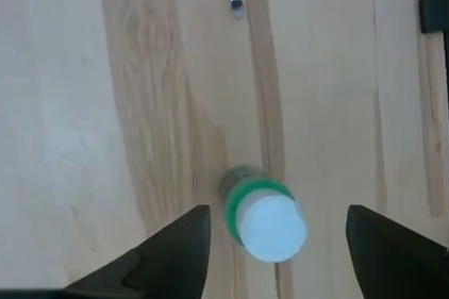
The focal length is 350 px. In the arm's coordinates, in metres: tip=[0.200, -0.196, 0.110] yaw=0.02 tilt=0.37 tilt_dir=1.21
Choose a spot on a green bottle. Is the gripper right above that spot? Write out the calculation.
Green bottle: pixel (264, 218)
Spot straight below the gripper: (270, 208)
Error right in the picture ~ -0.002 m
Error up in the picture ~ -0.004 m
Picture right, in the arm's axes = (cos(yaw), sin(yaw)) = (cos(0.02), sin(0.02)) = (1.000, 0.020)
Picture up, in the arm's axes = (-sin(yaw), cos(yaw)) = (-0.020, 1.000)
Move = error right * picture right + error up * picture up = -0.002 * (1.000, 0.020) + (-0.004) * (-0.020, 1.000) = (-0.002, -0.004) m
Goal = tip + move = (0.200, -0.196) + (-0.002, -0.004) = (0.198, -0.200) m
Distance to move = sqrt((-0.002)**2 + (-0.004)**2) = 0.004 m
Lined up (within 0.02 m)? 0.004 < 0.02, so yes
